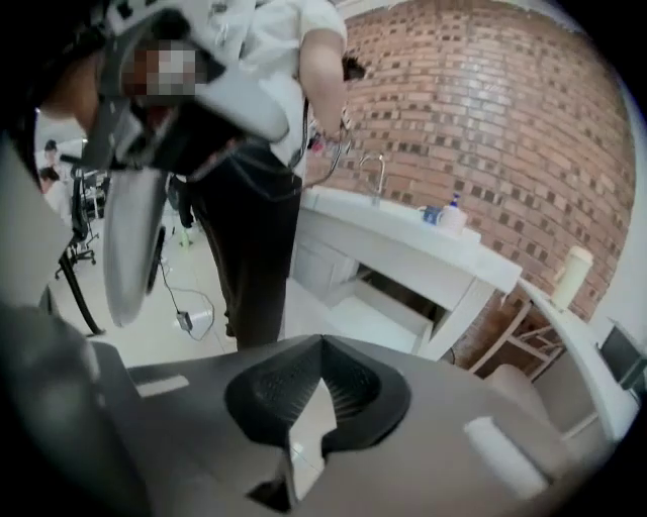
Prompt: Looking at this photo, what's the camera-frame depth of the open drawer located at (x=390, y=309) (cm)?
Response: 38.1

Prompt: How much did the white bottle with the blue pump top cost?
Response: Can't tell from the photo.

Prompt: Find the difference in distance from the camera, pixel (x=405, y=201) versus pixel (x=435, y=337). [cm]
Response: 39.0

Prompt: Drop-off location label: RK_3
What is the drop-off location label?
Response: The drop-off location label is RK_3.

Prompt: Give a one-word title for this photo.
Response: Workspace

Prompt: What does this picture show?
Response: A fisheye view past a dark gripper shows a person in a white top and dark trousers standing by a white counter with a faucet, in front of a brick wall.

